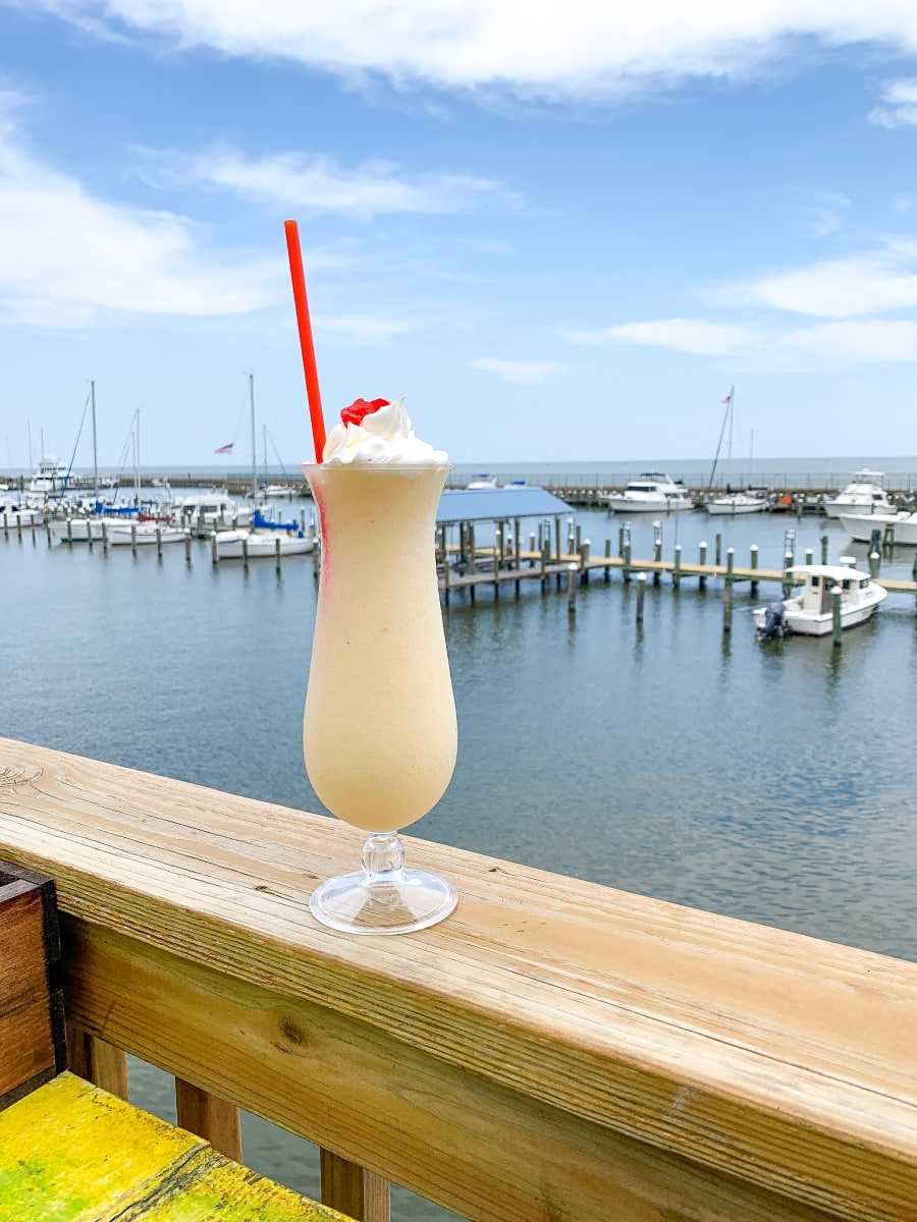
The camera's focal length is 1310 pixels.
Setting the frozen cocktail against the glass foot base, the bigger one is the frozen cocktail.
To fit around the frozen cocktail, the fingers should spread 57 millimetres.
